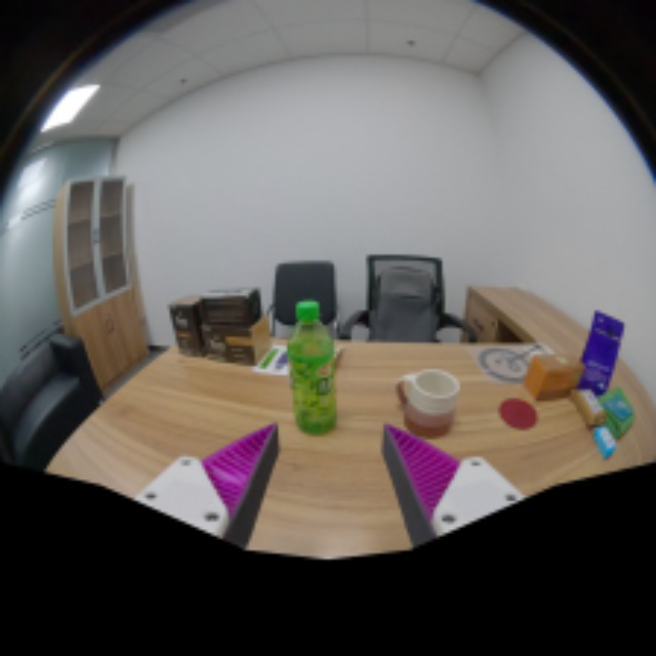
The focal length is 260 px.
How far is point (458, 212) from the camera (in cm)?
148.9
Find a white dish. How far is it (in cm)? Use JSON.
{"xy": [508, 364], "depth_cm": 57.4}
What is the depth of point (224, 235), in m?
1.817
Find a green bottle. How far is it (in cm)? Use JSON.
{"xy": [311, 367], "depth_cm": 38.6}
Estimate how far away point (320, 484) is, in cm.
33.6
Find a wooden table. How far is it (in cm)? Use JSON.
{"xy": [329, 499], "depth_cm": 31.0}
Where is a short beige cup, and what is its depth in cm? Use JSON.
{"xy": [431, 396], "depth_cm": 37.6}
